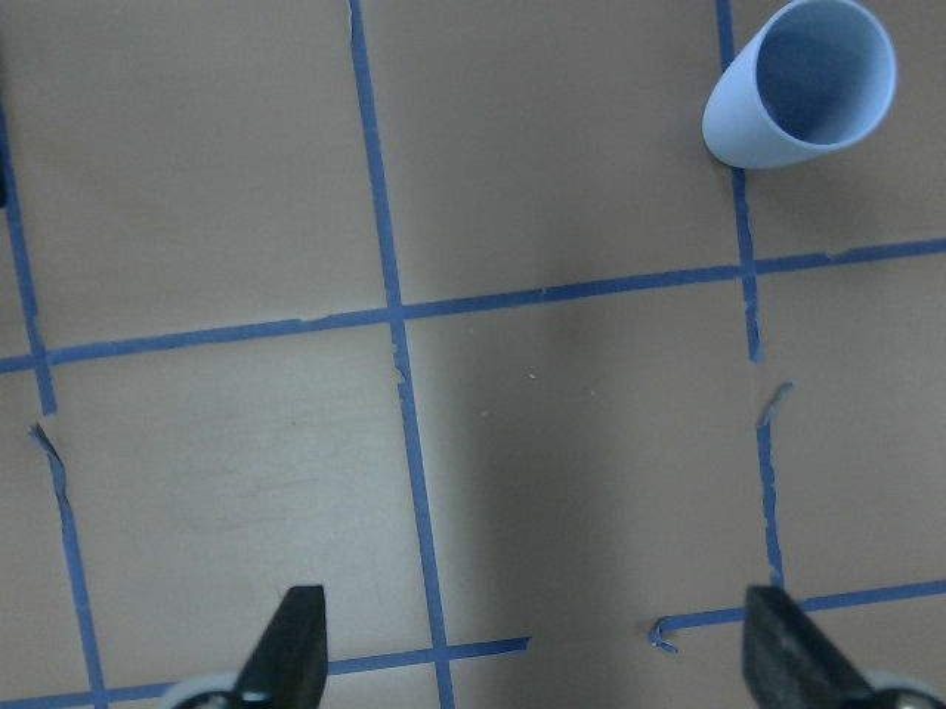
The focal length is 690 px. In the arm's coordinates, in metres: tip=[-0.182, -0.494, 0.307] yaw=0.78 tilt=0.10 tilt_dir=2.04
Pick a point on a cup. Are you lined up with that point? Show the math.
Cup: at (809, 87)
Going straight down, the gripper lands at: (485, 433)
Error right in the picture ≈ 0.200 m
Error up in the picture ≈ 0.214 m
Picture right, in the arm's axes = (cos(yaw), sin(yaw)) = (cos(0.78), sin(0.78)) = (0.711, 0.703)
Picture up, in the arm's axes = (-sin(yaw), cos(yaw)) = (-0.703, 0.711)
Move = error right × picture right + error up × picture up = 0.200 × (0.711, 0.703) + 0.214 × (-0.703, 0.711) = (-0.008, 0.293) m
Target = tip + move = (-0.182, -0.494) + (-0.008, 0.293) = (-0.190, -0.201) m
Distance to move = √((-0.008)² + 0.293²) = 0.293 m
Lined up (within 0.02 m)? 0.293 ≥ 0.02, so no
